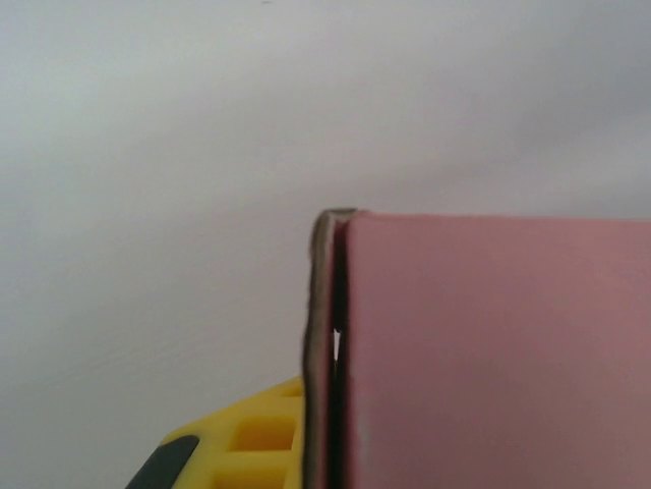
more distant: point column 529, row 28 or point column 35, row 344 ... Point column 529, row 28
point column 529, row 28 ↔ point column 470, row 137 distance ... 104 mm
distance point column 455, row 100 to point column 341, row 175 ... 77 mm
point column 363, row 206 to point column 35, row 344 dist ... 121 mm
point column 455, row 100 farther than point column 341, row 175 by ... 30 mm
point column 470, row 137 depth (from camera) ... 185 mm
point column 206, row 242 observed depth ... 145 mm
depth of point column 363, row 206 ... 160 mm
